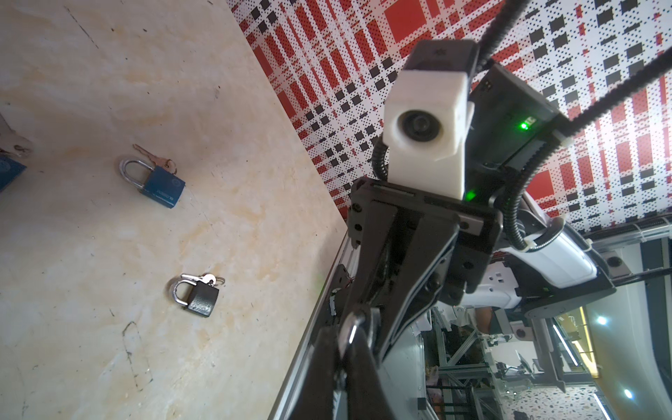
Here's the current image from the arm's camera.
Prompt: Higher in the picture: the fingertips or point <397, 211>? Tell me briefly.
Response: In the picture, point <397, 211> appears higher than the fingertips.

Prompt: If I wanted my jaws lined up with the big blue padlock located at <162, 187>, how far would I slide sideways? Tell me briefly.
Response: Maybe 8.0 inches to the left.

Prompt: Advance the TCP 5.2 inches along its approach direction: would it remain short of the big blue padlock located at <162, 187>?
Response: Yes.

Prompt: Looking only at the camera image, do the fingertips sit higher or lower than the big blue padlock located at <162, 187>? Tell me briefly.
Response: In the camera image, the fingertips appear lower than the big blue padlock located at <162, 187>.

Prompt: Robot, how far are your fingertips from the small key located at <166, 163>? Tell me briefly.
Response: Something like 12.5 inches.

